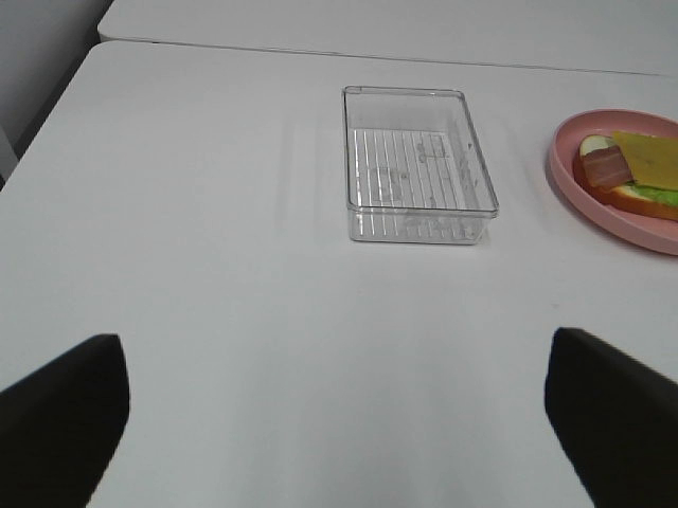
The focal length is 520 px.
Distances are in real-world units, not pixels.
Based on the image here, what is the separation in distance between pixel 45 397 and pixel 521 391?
1.196 ft

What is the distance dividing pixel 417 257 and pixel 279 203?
14.3 cm

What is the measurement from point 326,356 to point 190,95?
0.370 metres

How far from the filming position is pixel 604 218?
1.636 ft

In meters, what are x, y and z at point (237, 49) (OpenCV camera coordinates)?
(-0.130, -0.238, 0.689)

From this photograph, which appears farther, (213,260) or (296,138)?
(296,138)

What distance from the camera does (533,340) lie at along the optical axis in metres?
0.421

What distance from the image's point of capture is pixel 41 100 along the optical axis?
0.661 m

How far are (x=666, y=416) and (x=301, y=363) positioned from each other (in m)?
0.325

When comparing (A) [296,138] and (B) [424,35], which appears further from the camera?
(B) [424,35]

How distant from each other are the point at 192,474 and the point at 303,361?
10.5cm

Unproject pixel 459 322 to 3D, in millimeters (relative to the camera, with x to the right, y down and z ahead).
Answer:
(100, 75, 427)

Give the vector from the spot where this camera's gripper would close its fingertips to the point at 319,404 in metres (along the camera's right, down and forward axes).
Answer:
(-0.012, 0.091, 0.249)

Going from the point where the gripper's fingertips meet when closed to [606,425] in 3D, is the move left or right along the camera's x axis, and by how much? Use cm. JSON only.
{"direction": "right", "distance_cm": 5.1}

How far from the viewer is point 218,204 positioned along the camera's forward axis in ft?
1.631

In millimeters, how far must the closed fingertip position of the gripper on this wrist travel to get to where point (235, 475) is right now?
254

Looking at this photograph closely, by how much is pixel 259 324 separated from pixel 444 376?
0.147 metres

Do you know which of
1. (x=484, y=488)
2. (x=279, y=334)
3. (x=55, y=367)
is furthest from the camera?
(x=279, y=334)

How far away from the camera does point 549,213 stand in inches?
20.68

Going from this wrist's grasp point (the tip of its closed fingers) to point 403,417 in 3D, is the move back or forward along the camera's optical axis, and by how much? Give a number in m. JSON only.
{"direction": "forward", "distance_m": 0.247}

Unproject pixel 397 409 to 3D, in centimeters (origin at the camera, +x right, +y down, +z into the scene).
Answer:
(4.3, 12.6, 37.1)

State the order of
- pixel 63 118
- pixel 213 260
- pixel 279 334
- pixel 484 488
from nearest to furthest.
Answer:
pixel 484 488, pixel 279 334, pixel 213 260, pixel 63 118

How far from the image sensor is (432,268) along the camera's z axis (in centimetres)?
46.5

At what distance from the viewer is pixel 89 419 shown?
10.3 cm

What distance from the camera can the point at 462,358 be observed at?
404 mm

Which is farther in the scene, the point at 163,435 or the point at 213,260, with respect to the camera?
the point at 213,260

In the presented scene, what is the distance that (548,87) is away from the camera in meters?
0.683
